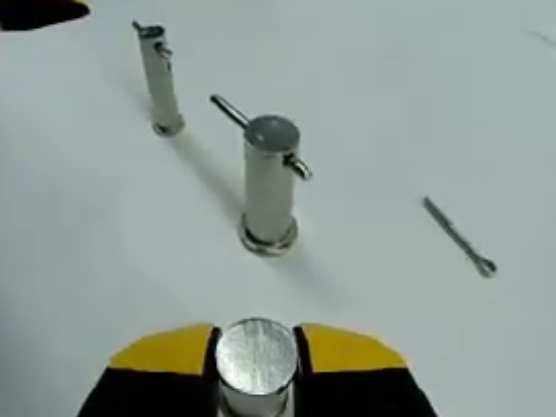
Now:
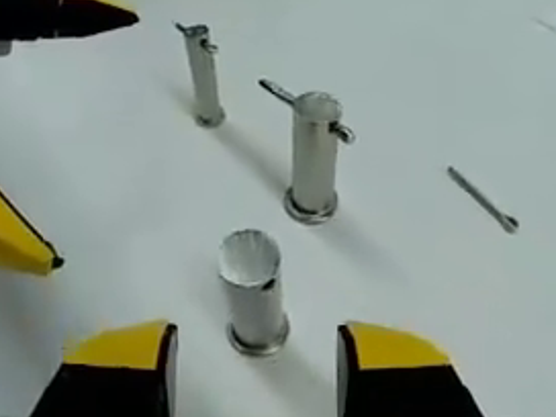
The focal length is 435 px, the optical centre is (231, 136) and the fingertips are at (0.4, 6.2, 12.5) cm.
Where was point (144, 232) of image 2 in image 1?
[86, 252]
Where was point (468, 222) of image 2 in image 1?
[441, 261]
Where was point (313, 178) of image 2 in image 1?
[268, 207]
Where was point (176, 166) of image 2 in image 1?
[128, 178]
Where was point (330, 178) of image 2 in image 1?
[286, 208]
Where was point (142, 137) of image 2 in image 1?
[92, 144]
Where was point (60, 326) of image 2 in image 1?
[0, 351]
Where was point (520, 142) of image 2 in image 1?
[504, 170]
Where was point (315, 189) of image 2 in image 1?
[271, 218]
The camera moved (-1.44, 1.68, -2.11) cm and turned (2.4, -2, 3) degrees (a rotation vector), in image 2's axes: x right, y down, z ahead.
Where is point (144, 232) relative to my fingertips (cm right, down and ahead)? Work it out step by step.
Same point in image 1: (86, 252)
Lens distortion: too large to triangulate
Depth by eye ≈ 20.9 cm
Right of the camera = (x - centre x) × depth / focal length = (144 - 231) × 20.9 / 435 = -4.2 cm
Down from the camera = (y - centre y) × depth / focal length = (232 - 136) × 20.9 / 435 = 4.6 cm
Offset = (right, down, depth) - fingertips = (-4.2, 4.6, 20.9) - (0.4, 6.2, 12.5) = (-4.6, -1.6, 8.4) cm
Between the fingers? no
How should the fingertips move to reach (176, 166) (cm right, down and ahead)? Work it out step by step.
Same point in image 1: (128, 178)
Lens distortion: small
With the camera's turn undone = (128, 178) rotated by (-2.4, 2, -3) degrees = (146, 201)
Parallax in y = 201 - 166 = 35 px
Pixels from centre = 201 - 136 = 65 px
Depth = (focal length × move down - pixels from centre × move ahead) / parallax = (435 × 1.68 - 65 × (-2.11)) / 35 = (730.8 - (-137.15)) / 35 = 867.95 / 35 = 24.8 cm
Right of the camera = (x - centre x) × depth / focal length = (176 - 231) × 24.8 / 435 = -3.1 cm
Down from the camera = (y - centre y) × depth / focal length = (166 - 136) × 24.8 / 435 = 1.7 cm
Offset = (right, down, depth) - fingertips = (-3.1, 1.7, 24.8) - (0.4, 6.2, 12.5) = (-3.5, -4.5, 12.3) cm
Between the fingers? no
